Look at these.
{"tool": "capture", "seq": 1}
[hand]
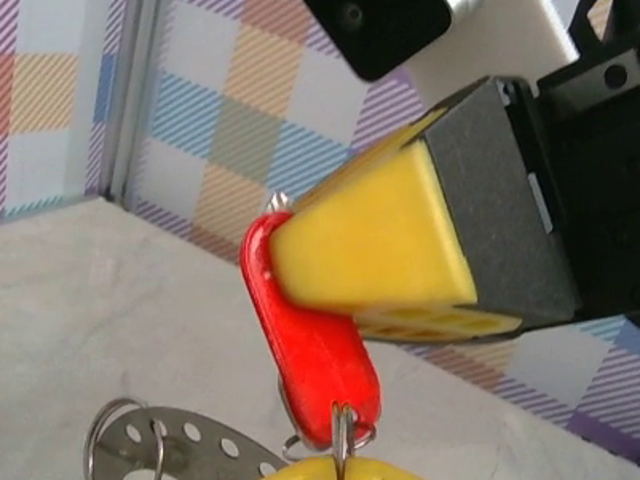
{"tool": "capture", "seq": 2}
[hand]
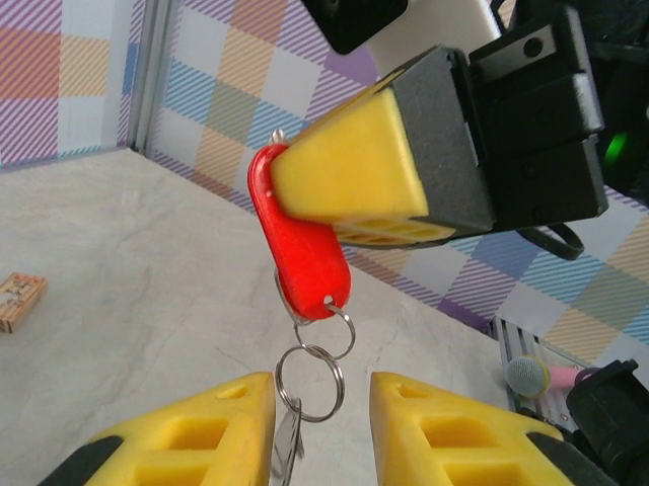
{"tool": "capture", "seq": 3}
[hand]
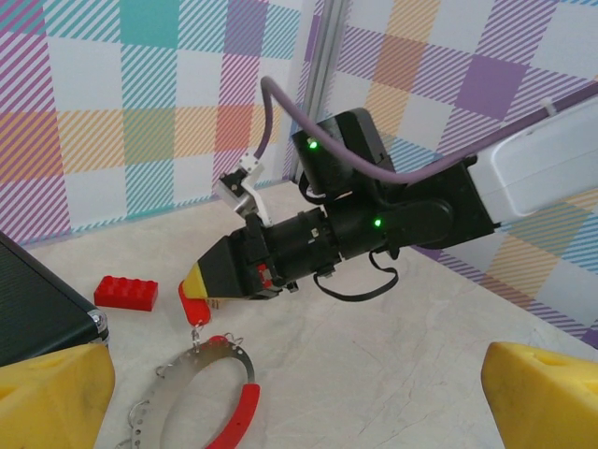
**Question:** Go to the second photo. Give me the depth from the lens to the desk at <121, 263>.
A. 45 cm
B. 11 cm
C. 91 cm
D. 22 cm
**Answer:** A

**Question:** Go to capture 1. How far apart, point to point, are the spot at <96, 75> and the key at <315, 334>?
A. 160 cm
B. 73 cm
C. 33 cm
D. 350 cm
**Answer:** B

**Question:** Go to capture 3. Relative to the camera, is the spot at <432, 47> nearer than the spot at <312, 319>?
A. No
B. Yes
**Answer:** A

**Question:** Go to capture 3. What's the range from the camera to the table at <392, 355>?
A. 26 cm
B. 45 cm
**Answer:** B

